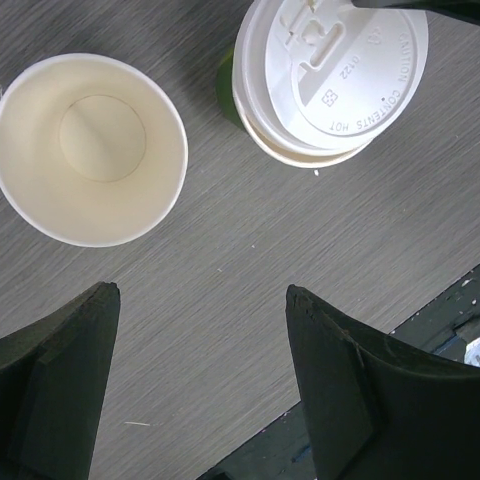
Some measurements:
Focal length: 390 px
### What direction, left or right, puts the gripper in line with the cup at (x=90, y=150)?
left

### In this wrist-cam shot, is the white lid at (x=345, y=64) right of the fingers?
yes

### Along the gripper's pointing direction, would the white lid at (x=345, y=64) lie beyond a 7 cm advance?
yes

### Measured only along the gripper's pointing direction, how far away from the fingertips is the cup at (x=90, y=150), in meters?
0.147 m

